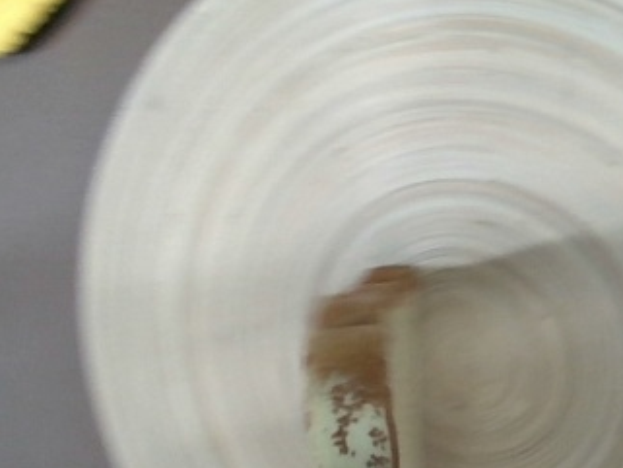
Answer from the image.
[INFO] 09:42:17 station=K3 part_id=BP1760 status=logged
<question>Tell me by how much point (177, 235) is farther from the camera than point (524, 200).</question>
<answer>about 2.3 inches</answer>
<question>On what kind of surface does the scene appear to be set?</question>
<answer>The scene appears to be set on a plain grey surface.</answer>
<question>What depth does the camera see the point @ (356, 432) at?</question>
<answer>about 5.5 inches</answer>
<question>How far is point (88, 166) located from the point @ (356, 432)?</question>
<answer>about 9.9 inches</answer>
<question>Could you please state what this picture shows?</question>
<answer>The picture shows a blurred view of a pale, ringed, disc-like object with a speckled brown and pale green item in front of it.</answer>
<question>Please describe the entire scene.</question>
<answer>A large, pale, round object with blurred concentric rings fills most of the view against a grey background. In front of it, near the bottom, is a brown and pale green object with dark speckles. Part of something yellow is visible in the top left corner.</answer>
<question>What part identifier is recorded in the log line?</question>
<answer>The recorded part identifier is BP1760.</answer>
